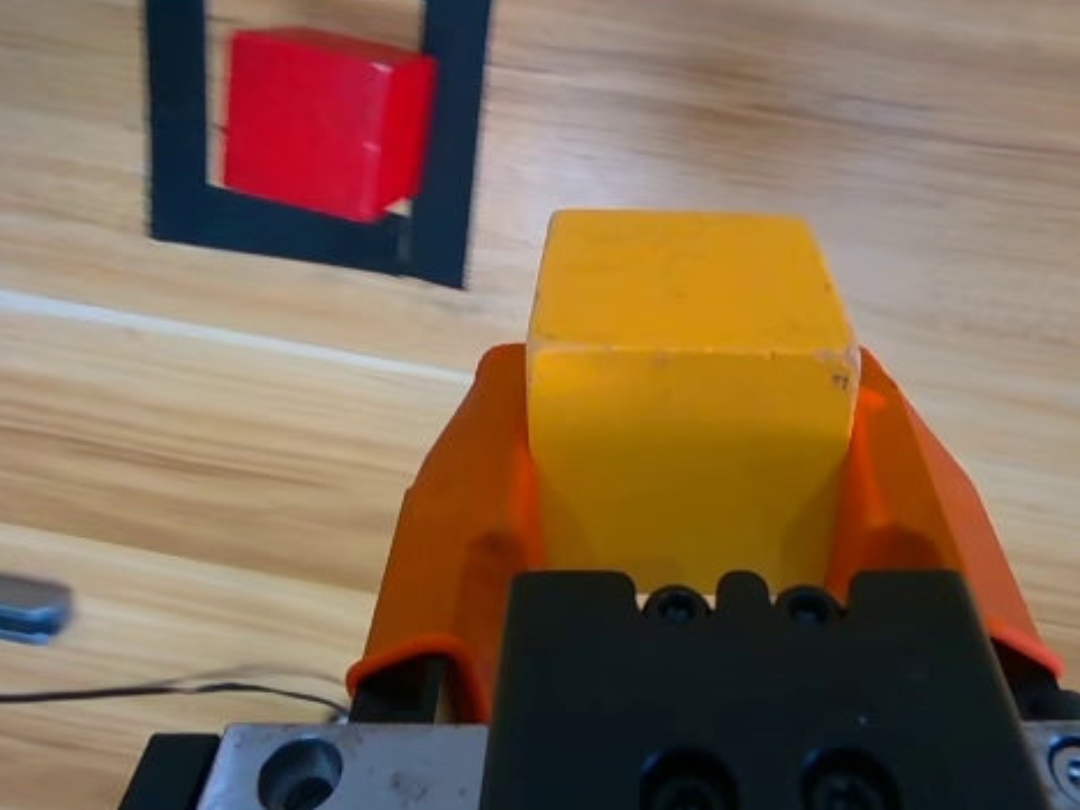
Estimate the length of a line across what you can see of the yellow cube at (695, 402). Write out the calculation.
True span ≈ 4.0 cm
Endpoints: (530, 398), (853, 406)
Apparent span = √((853 - 530)² + (406 - 398)²) = 323 px
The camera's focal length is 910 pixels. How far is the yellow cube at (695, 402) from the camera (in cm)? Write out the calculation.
Distance from the camera = focal length × true span / apparent span = 910 × 4.0 / 323 = 11.3 cm
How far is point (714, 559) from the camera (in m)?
0.122
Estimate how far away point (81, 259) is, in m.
0.286
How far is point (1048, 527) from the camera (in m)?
0.288
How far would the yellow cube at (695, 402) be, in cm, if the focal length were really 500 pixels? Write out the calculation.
Distance from the camera = focal length × true span / apparent span = 500 × 4.0 / 323 = 6.2 cm
